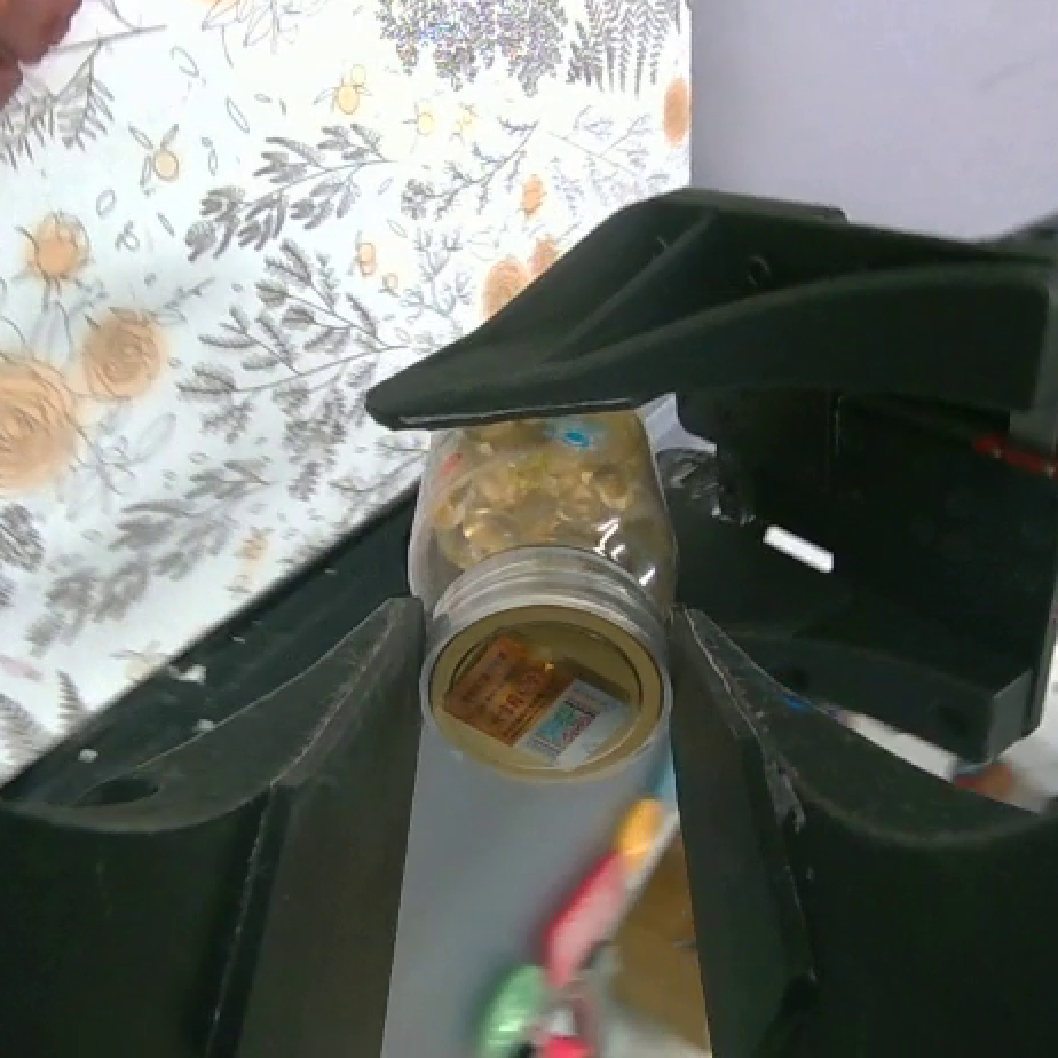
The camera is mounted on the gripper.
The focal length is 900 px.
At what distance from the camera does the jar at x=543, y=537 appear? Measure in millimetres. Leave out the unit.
148
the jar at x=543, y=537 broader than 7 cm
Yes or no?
No.
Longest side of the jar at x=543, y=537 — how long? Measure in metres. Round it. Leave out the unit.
0.07
